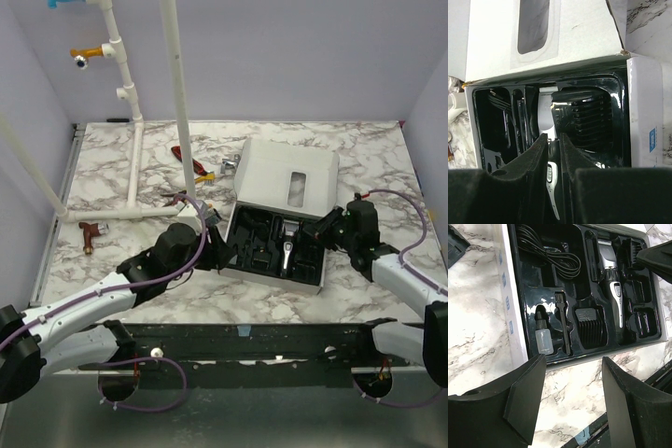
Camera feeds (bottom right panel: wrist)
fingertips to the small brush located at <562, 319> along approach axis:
9 centimetres
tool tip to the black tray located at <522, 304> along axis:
8 centimetres
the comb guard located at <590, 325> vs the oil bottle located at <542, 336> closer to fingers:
The oil bottle
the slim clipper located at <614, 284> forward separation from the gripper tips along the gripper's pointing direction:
18 centimetres
